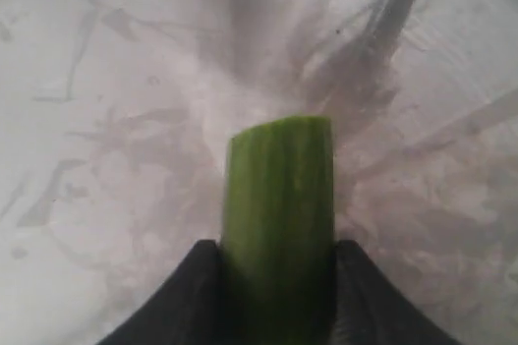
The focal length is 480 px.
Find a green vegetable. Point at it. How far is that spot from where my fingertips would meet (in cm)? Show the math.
Where the fingertips would meet: at (277, 275), depth ≈ 12.0 cm
Green vegetable: at (277, 230), depth ≈ 10.2 cm
Ahead = object depth − fingertip depth = 10.2 − 12.0 = -1.8 cm
Right of the fingertips ≈ 0.0 cm
Down from the fingertips ≈ -1.4 cm
Straight-line distance = √(ahead² + right² + down²) = √((-1.8)² + 0.0² + (-1.4)²) = 2.3 cm
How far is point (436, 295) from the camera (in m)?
0.125
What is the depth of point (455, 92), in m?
0.134
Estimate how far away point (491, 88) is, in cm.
13.3
